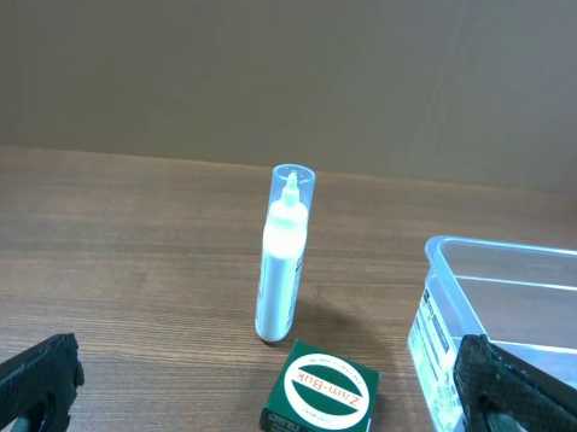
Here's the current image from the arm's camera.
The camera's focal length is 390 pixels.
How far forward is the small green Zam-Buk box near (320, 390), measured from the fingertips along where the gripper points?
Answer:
~11.0 cm
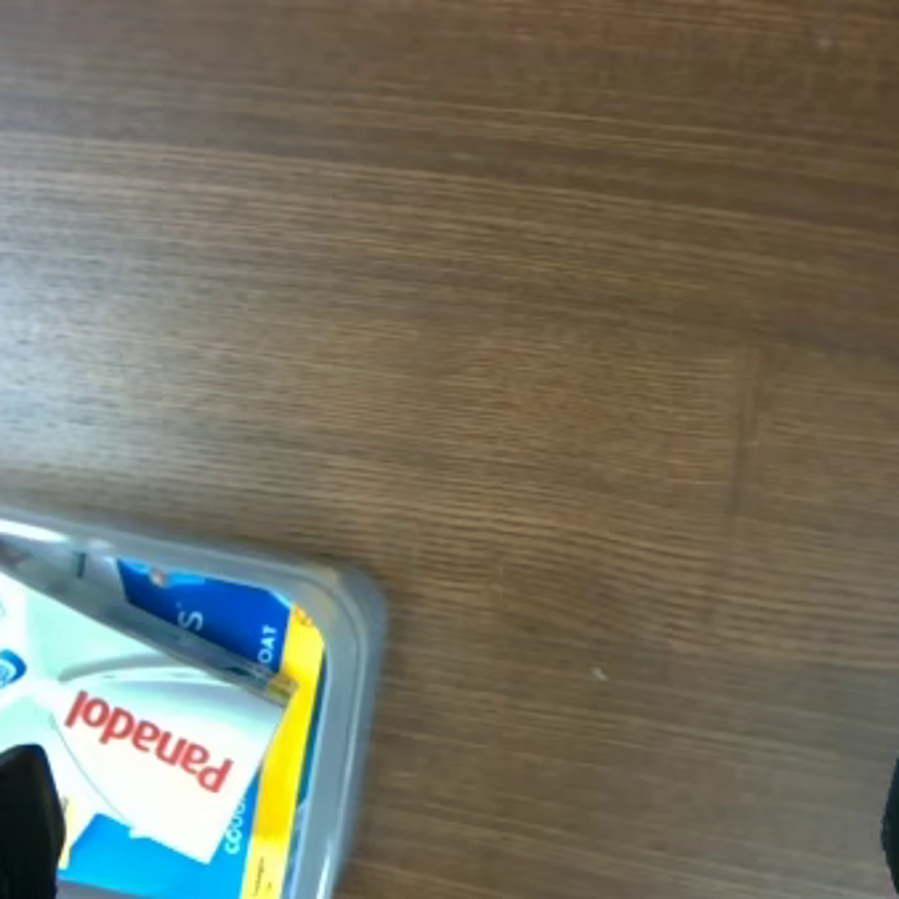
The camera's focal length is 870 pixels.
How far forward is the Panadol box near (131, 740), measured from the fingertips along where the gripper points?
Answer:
~11.3 cm
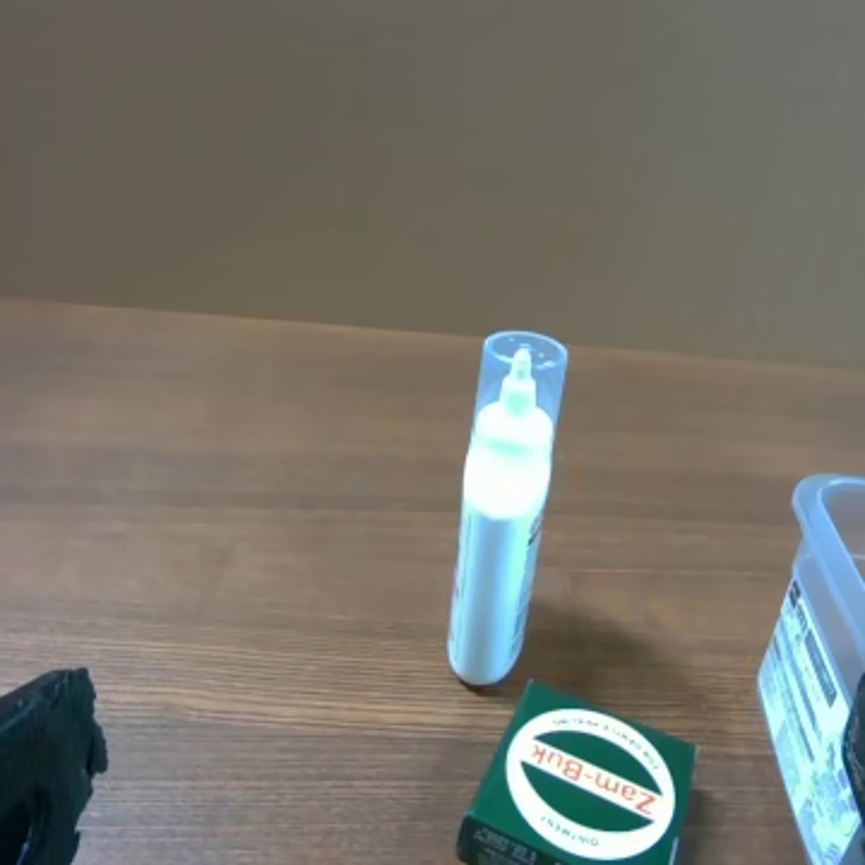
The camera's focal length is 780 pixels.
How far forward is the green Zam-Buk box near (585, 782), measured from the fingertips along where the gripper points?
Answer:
~11.0 cm
